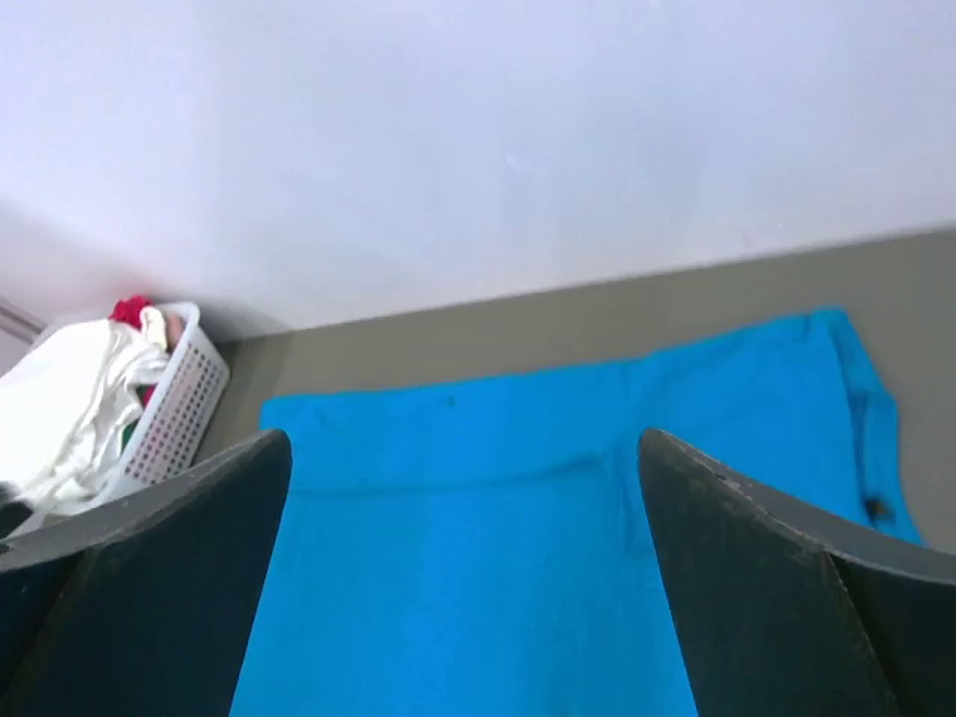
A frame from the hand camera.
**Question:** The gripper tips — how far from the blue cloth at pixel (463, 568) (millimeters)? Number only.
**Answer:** 366

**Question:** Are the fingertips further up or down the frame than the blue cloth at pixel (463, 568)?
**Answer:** up

